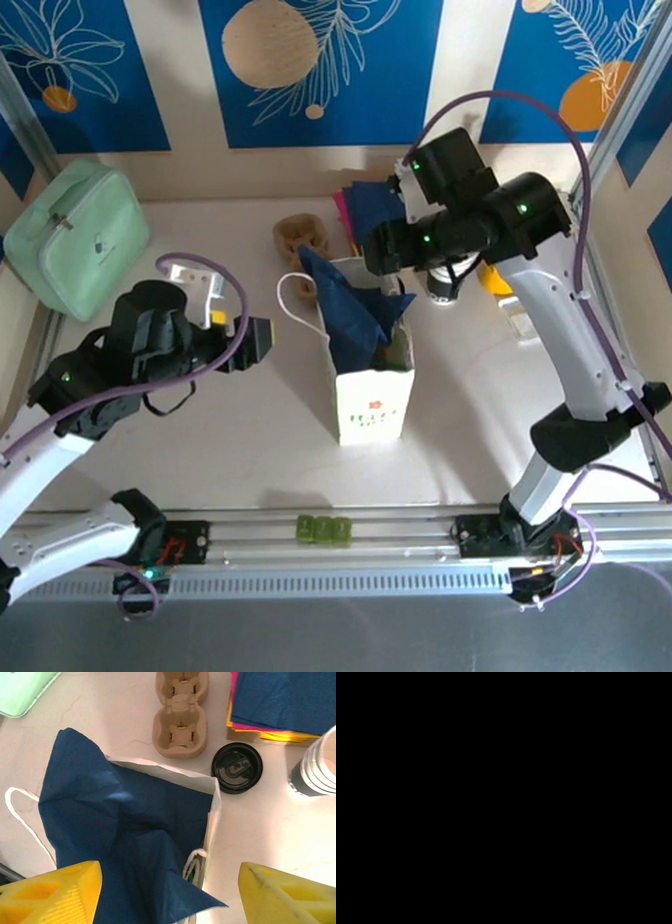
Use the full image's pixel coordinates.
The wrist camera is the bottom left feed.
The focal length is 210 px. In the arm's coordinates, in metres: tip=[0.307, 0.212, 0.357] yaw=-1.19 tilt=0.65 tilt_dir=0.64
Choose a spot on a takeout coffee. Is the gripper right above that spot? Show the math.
Takeout coffee: at (317, 764)
Spot straight below the gripper: (189, 852)
Error right in the picture ≈ 0.159 m
Error up in the picture ≈ 0.106 m
Picture right, in the arm's axes = (cos(yaw), sin(yaw)) = (cos(-1.19), sin(-1.19)) = (0.372, -0.928)
Picture up, in the arm's axes = (-sin(yaw), cos(yaw)) = (0.928, 0.372)
Move = error right × picture right + error up × picture up = 0.159 × (0.372, -0.928) + 0.106 × (0.928, 0.372) = (0.158, -0.108) m
New position = tip + move = (0.307, 0.212) + (0.158, -0.108) = (0.465, 0.104) m
Distance to move = √(0.158² + (-0.108)²) = 0.191 m
Lined up (within 0.02 m)? 0.191 ≥ 0.02, so no
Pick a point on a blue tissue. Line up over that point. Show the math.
Blue tissue: at (116, 824)
Spot straight below the gripper: (189, 852)
Error right in the picture ≈ -0.070 m
Error up in the picture ≈ 0.024 m
Picture right, in the arm's axes = (cos(yaw), sin(yaw)) = (cos(-1.19), sin(-1.19)) = (0.372, -0.928)
Picture up, in the arm's axes = (-sin(yaw), cos(yaw)) = (0.928, 0.372)
Move = error right × picture right + error up × picture up = -0.070 × (0.372, -0.928) + 0.024 × (0.928, 0.372) = (-0.004, 0.074) m
New position = tip + move = (0.307, 0.212) + (-0.004, 0.074) = (0.303, 0.286) m
Distance to move = √((-0.004)² + 0.074²) = 0.074 m
Already lined up (within 0.02 m)? 0.074 ≥ 0.02, so no
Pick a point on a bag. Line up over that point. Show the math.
Bag: at (163, 771)
Spot straight below the gripper: (189, 852)
Error right in the picture ≈ -0.025 m
Error up in the picture ≈ 0.077 m
Picture right, in the arm's axes = (cos(yaw), sin(yaw)) = (cos(-1.19), sin(-1.19)) = (0.372, -0.928)
Picture up, in the arm's axes = (-sin(yaw), cos(yaw)) = (0.928, 0.372)
Move = error right × picture right + error up × picture up = -0.025 × (0.372, -0.928) + 0.077 × (0.928, 0.372) = (0.062, 0.052) m
New position = tip + move = (0.307, 0.212) + (0.062, 0.052) = (0.369, 0.264) m
Distance to move = √(0.062² + 0.052²) = 0.081 m
Already lined up (within 0.02 m)? 0.081 ≥ 0.02, so no
